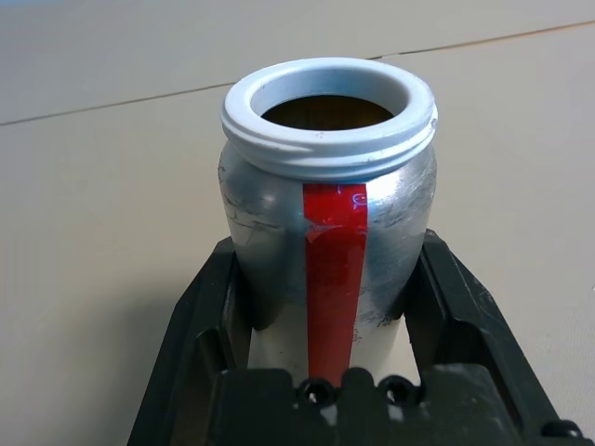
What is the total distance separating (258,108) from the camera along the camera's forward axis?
0.284 ft

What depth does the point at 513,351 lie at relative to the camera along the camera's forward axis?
0.229ft

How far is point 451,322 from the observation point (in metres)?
0.077

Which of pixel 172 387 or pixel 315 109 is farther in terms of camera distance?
pixel 315 109

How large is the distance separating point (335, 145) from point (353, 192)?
0.034ft

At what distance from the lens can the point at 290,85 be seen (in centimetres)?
9.1

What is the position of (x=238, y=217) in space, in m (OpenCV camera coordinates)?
(-0.013, -0.001, 0.081)

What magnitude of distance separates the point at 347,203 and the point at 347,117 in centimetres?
3.6

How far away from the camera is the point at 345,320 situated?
90 mm

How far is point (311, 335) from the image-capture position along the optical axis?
3.68 inches

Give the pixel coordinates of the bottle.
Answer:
(327, 218)

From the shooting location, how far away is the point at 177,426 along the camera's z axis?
63 millimetres

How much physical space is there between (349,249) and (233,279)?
0.107 feet

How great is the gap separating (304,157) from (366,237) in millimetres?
21

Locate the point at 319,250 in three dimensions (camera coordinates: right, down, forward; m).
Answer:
(0.004, 0.005, 0.075)

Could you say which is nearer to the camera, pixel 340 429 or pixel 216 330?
pixel 340 429

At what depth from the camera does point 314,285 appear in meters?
0.082
